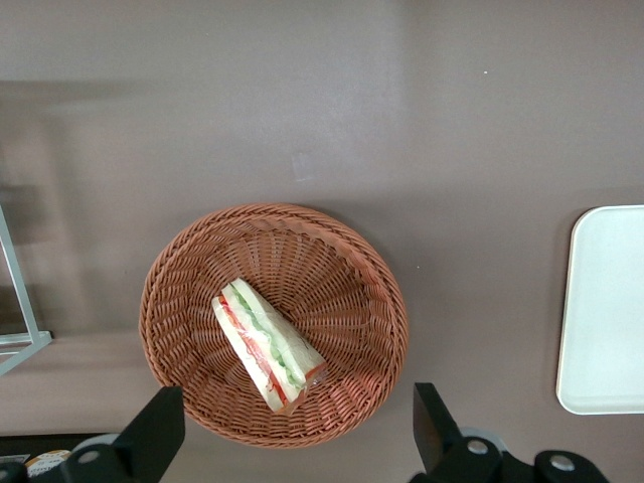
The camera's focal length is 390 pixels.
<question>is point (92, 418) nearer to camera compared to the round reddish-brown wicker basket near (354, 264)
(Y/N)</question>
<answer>N</answer>
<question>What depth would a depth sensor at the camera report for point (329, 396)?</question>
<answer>Point (329, 396) sits about 47.7 centimeters away.</answer>
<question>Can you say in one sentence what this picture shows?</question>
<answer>A wedge-shaped sandwich lies in a round woven basket on a grey surface, with dark gripper parts at the bottom of the view.</answer>
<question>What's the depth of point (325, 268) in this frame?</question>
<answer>It's roughly 44.5 centimeters from the lens.</answer>
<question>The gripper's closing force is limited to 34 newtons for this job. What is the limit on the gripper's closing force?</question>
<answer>The closing force is limited to 34 newtons.</answer>
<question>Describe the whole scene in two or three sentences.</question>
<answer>A round reddish-brown wicker basket holding a wedge-shaped sandwich sits on a plain grey surface. Part of a pale, rounded-corner tray-like item is at the right edge, and part of a light-coloured frame is at the left edge. Black gripper parts reach in from the bottom.</answer>
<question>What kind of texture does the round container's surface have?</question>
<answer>A woven wicker texture</answer>
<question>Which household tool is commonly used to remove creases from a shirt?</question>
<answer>A clothes iron</answer>
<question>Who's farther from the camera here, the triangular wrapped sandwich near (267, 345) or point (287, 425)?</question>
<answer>Probably point (287, 425).</answer>
